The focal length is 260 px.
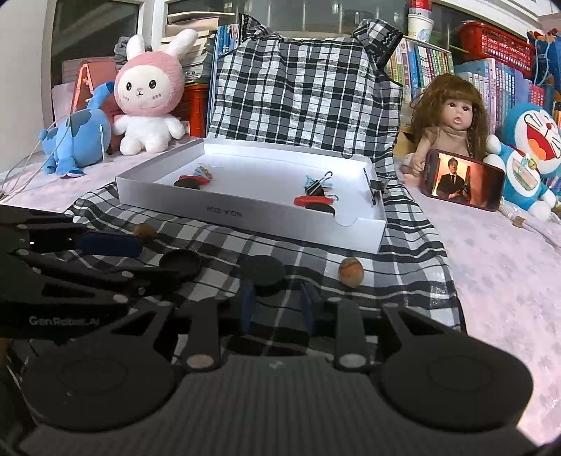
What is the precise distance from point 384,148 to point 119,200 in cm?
46.8

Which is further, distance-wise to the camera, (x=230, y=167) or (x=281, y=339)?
(x=230, y=167)

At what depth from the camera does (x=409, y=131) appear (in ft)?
1.58

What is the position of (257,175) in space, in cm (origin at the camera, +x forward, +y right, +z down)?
(37.7, -2.9, -7.0)

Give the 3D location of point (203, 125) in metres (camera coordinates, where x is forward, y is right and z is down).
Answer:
(0.591, -0.182, -0.241)

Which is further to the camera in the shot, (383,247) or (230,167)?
(230,167)

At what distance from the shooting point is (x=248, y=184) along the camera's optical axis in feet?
1.14

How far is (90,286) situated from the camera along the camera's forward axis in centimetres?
9.6

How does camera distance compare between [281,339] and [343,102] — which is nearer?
[281,339]

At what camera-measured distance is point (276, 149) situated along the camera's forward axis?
43.7 centimetres

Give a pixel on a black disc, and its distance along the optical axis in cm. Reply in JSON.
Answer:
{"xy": [264, 271], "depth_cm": 18.1}

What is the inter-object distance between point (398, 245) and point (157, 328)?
0.23 meters

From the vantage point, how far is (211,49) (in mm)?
512

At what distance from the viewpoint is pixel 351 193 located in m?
0.34

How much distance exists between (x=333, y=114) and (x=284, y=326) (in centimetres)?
44.7

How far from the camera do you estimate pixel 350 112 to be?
477mm

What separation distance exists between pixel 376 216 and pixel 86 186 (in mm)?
426

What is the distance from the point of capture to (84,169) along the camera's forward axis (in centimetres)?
40.7
